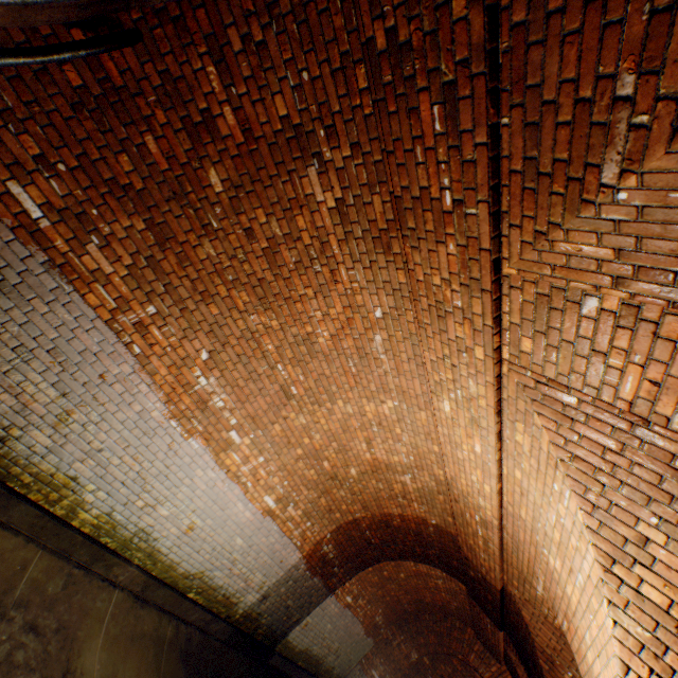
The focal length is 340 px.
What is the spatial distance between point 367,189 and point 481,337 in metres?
1.54

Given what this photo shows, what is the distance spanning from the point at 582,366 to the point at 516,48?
72.7 inches

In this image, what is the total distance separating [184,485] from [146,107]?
172 inches

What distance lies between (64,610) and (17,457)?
181 centimetres

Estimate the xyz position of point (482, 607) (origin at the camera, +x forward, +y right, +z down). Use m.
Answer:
(7.46, 3.16, 5.91)

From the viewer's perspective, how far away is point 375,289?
3.52 meters

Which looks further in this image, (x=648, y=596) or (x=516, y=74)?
(x=648, y=596)

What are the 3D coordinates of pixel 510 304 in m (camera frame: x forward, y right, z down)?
(2.44, 1.23, -0.25)

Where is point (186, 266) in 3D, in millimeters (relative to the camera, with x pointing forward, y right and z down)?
(3551, -1592, -760)

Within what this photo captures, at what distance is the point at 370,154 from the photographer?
264 cm

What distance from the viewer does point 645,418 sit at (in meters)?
2.10

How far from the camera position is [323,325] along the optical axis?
162 inches

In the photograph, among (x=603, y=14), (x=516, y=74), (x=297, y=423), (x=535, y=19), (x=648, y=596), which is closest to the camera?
(x=603, y=14)

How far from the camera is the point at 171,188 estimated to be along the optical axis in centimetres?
315

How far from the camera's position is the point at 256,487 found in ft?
17.7

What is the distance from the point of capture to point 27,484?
3.55 m

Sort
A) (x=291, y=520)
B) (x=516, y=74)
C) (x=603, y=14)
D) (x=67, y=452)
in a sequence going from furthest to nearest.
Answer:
(x=291, y=520) > (x=67, y=452) > (x=516, y=74) > (x=603, y=14)

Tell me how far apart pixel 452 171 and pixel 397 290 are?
1.41 m

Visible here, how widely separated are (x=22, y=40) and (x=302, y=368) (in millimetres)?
3756

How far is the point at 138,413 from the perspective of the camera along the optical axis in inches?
155

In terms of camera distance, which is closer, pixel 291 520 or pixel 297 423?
pixel 297 423

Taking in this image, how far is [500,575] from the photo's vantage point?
5.55 metres

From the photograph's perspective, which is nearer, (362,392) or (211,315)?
(211,315)
